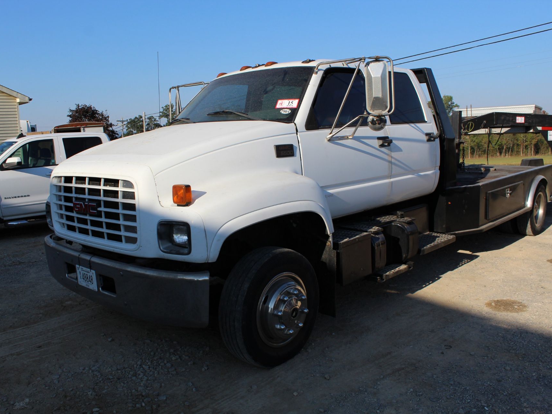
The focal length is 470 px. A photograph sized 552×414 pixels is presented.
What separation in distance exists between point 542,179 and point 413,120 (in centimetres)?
370

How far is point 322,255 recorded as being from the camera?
3974 millimetres

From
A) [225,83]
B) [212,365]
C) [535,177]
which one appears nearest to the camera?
[212,365]

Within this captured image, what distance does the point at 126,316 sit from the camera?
4.62 meters

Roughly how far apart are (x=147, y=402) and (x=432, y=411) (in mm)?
1865

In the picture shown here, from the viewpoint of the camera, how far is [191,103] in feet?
16.7

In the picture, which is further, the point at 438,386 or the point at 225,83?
the point at 225,83

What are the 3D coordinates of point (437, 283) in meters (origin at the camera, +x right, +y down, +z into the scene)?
(1.89, 0.89, 5.51)

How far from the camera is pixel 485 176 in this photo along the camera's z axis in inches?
269

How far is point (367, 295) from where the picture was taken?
515 centimetres

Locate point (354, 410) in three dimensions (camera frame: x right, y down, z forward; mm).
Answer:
(504, 1310, 3033)

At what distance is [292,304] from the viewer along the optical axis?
139 inches

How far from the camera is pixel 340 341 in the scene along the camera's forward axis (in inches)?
158

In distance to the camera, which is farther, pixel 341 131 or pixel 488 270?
pixel 488 270

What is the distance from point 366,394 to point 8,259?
602 centimetres

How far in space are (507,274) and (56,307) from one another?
519 centimetres

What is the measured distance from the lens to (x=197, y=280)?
307 cm

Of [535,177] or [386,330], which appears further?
[535,177]

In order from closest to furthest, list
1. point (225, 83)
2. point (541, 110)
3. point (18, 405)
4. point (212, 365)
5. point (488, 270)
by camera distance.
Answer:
point (18, 405)
point (212, 365)
point (225, 83)
point (488, 270)
point (541, 110)

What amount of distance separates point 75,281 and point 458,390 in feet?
9.70

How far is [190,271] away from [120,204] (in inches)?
26.6

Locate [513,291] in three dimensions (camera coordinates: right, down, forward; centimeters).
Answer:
(259, 92, 514)

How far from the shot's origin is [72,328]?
437 centimetres
